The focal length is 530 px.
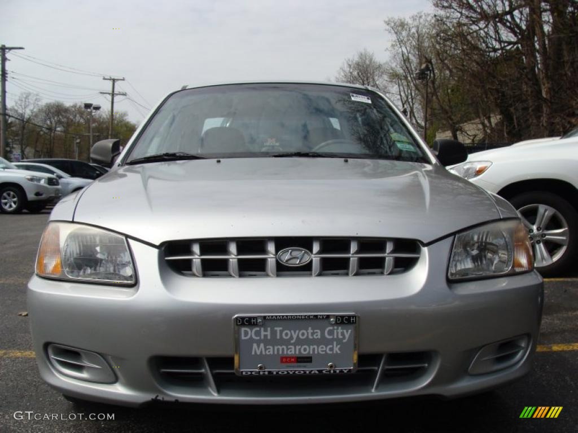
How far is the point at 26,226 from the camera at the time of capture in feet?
32.1

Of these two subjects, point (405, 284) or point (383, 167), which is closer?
point (405, 284)

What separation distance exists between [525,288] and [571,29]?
49.0 feet

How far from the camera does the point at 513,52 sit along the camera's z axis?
16625 millimetres

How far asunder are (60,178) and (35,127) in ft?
216

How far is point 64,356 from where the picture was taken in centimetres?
178

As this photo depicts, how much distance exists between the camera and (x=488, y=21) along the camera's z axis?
52.9ft

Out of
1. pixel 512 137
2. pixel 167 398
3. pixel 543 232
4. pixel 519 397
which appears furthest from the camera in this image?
pixel 512 137

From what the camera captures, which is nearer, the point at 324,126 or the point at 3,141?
the point at 324,126

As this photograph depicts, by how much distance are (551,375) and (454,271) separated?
1.25 meters

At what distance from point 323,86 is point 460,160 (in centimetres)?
94

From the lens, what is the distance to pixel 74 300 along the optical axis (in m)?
1.70

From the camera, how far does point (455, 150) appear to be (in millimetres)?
3043

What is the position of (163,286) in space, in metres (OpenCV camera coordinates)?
(-0.40, 0.22, 1.67)

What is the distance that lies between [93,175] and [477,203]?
57.6 ft

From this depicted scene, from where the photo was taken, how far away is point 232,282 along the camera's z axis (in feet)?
5.48

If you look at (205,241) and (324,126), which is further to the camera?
(324,126)

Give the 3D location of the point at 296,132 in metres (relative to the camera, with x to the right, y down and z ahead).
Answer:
(0.04, -0.46, 2.86)

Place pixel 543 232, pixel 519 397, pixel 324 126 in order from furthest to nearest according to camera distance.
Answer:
pixel 543 232 → pixel 324 126 → pixel 519 397

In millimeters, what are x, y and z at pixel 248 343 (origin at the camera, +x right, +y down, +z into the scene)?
(-124, 391, 1625)

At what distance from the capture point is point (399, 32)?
3981 cm

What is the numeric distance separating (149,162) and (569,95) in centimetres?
1472

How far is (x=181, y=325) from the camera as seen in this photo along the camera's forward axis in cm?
162
